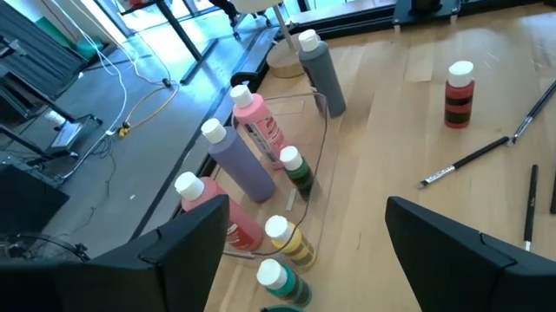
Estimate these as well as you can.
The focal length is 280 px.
**Question:** Which direction in the camera image, right or left, would you advise sending the gripper so it ends up nearer the thin dark-handled paintbrush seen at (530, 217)?
**Answer:** right

**Question:** Would pushing the thin dark-handled paintbrush to the left, as seen from the camera, move it toward the small green bottle seen at (296, 165)?
**Answer:** yes

**Question:** Which of the thin dark-handled paintbrush or the small green bottle seen at (296, 165) leaves more empty space between itself and the bottom of the image?
**Answer:** the small green bottle

**Question:** In pixel coordinates where y counts downward from the top row, which of the thin dark-handled paintbrush or the pink paint bottle seen at (252, 112) has the smaller y value?
**Answer:** the pink paint bottle

**Question:** To extend this photo's scene beyond the pink paint bottle seen at (252, 112), continuing away from the gripper, should I add canvas on the right or left edge?
**Answer:** left

